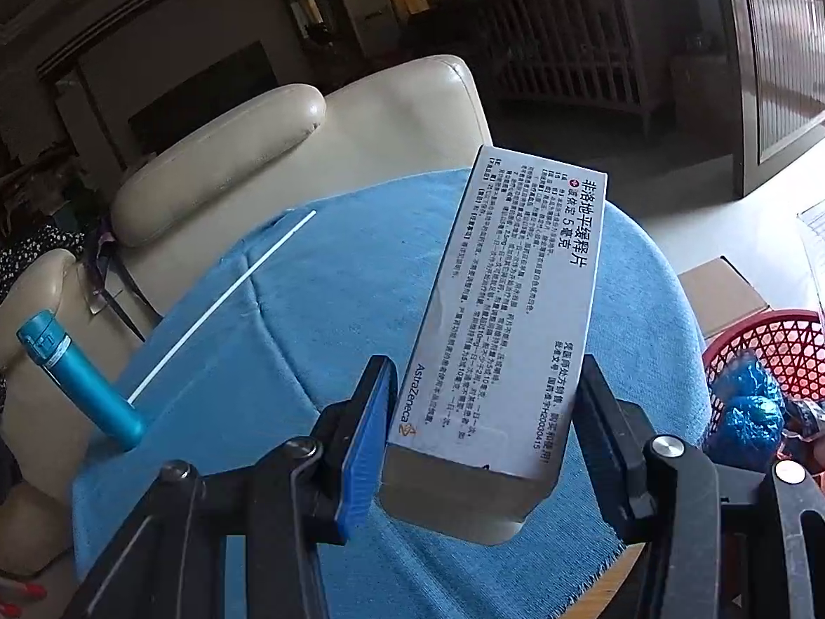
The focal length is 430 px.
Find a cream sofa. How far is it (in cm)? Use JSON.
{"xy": [283, 153], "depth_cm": 79.6}
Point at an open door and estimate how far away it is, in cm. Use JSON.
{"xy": [785, 43], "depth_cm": 116.9}
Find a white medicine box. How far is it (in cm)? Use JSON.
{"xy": [514, 307], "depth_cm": 11.5}
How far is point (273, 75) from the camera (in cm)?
392.8
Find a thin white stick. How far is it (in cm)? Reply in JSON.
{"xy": [217, 303], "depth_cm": 64.2}
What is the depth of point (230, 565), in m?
0.255
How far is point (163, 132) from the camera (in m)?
3.395
